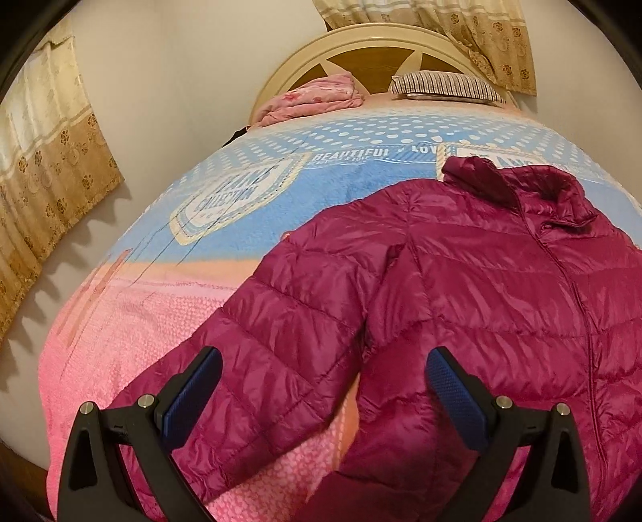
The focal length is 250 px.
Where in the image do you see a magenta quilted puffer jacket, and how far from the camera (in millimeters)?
[500, 289], 147 millimeters

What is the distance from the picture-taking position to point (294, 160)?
1.719ft

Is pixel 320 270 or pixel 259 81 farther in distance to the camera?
pixel 259 81

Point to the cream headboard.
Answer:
(360,43)

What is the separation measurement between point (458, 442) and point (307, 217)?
306 millimetres

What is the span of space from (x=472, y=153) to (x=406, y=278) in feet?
1.421

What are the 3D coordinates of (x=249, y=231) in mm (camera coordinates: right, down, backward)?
(-108, -65, -346)

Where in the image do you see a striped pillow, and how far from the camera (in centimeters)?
(445,87), 87.6 centimeters

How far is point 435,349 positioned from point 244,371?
140 mm

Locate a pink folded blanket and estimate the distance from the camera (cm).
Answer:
[317, 98], 101.0 cm

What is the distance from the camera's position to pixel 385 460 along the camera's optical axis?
95mm

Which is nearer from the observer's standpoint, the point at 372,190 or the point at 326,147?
the point at 372,190

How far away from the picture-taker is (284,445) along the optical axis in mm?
135

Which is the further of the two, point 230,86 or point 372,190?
point 230,86

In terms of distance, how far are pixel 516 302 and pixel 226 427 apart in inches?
8.95

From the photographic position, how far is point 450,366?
0.285 feet

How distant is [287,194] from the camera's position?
15.62 inches

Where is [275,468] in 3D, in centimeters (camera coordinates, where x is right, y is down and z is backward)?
(-3.3, 12.9, -12.8)

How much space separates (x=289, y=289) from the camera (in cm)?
20.9

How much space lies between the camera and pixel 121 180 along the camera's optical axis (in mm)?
1045

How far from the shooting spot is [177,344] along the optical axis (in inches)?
8.87
